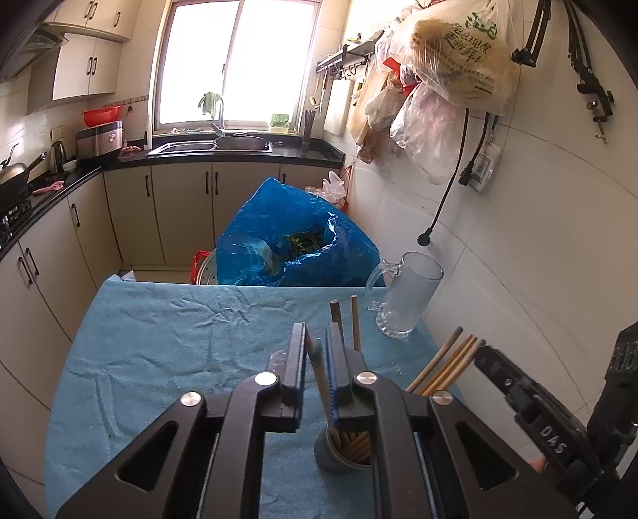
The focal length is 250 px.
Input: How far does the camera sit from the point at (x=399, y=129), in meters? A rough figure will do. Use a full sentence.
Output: The depth of the point at (x=399, y=129) is 0.50 meters.
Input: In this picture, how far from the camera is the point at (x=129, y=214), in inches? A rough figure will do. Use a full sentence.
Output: From where the picture was taken, the point at (x=129, y=214) is about 46 inches away.
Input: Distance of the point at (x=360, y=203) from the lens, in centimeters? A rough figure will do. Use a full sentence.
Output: The estimated depth of the point at (x=360, y=203) from the camera is 108 centimeters.
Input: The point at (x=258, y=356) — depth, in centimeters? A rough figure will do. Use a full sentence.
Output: The estimated depth of the point at (x=258, y=356) from the camera is 37 centimeters.
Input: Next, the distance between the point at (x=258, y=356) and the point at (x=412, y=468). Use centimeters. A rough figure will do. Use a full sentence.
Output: From the point at (x=258, y=356) to the point at (x=412, y=468) it is 36 centimeters.
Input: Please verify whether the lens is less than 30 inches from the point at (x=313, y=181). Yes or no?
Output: No
